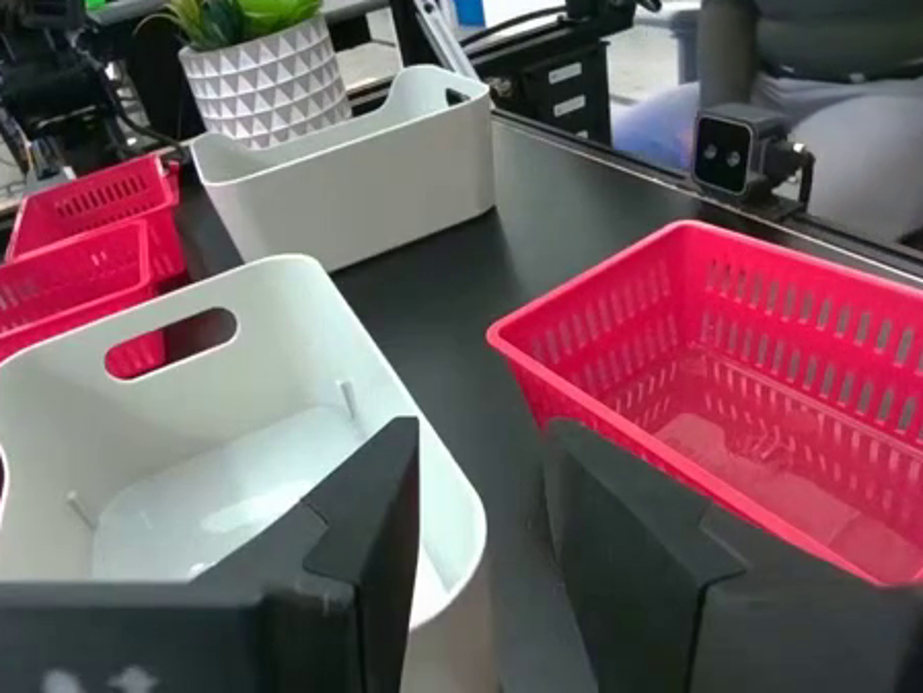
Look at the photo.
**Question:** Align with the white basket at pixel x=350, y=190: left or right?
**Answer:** I'm going with left.

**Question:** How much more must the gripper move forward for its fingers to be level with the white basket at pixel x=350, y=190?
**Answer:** About 39.5 cm, forward only.

